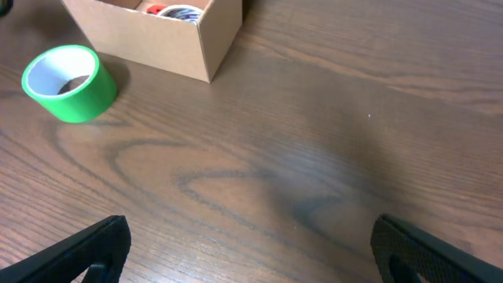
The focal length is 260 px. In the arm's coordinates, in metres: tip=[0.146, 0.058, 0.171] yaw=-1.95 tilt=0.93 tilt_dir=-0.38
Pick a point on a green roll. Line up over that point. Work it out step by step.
Green roll: at (71, 62)
Where the gripper would land: (250, 263)
Offset right in the image ≈ -0.242 m
Offset up in the image ≈ 0.239 m
Image right, in the arm's axes = (cos(yaw), sin(yaw)) = (cos(-1.95), sin(-1.95)) = (-0.370, -0.929)
Image up, in the arm's axes = (-sin(yaw), cos(yaw)) = (0.929, -0.370)
Move = offset right × image right + offset up × image up = -0.242 × (-0.370, -0.929) + 0.239 × (0.929, -0.370) = (0.312, 0.136) m
New position = tip + move = (0.146, 0.058) + (0.312, 0.136) = (0.458, 0.194) m
Length of the move = √(0.312² + 0.136²) = 0.340 m
Lined up to begin with (within 0.02 m)? 0.340 ≥ 0.02, so no
